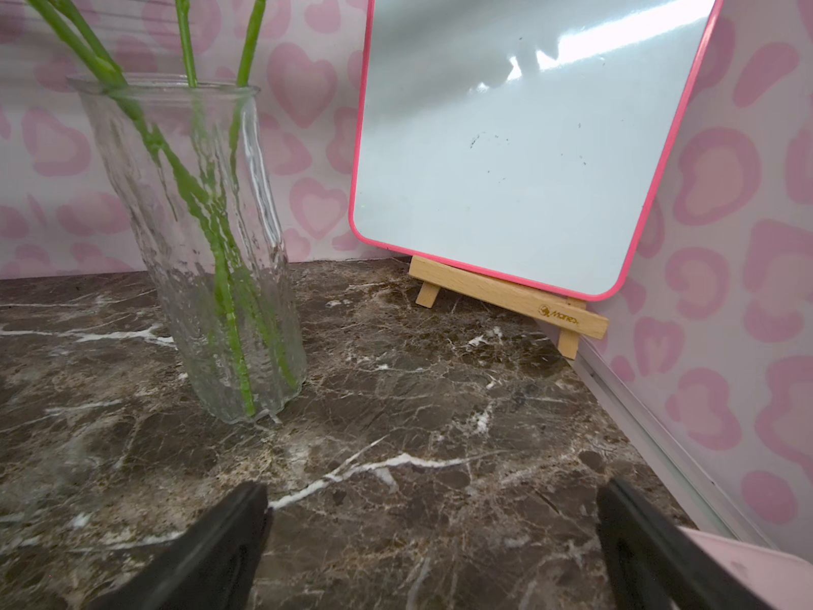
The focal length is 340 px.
Distance of the whiteboard @ (524, 102) from the gripper fingertips, in mm? Just the number.
310
